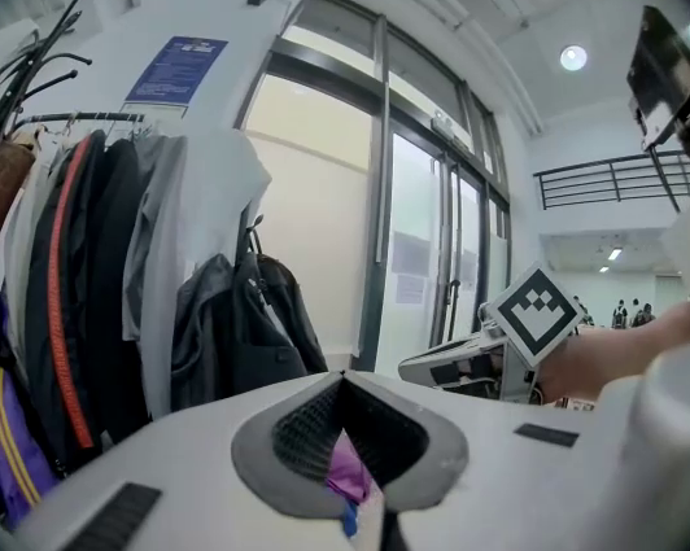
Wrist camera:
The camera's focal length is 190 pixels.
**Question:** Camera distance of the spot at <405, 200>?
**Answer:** 140.7 centimetres

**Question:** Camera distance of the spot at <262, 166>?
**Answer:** 51.7 centimetres

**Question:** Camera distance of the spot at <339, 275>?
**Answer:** 118.1 centimetres

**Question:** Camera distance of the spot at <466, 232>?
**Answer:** 184.6 centimetres

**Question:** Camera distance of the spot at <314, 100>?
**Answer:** 108.2 centimetres

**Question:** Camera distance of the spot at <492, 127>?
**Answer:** 257.0 centimetres

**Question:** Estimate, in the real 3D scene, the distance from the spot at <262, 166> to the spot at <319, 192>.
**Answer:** 62.5 centimetres

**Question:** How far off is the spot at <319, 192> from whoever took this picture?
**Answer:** 111.1 centimetres

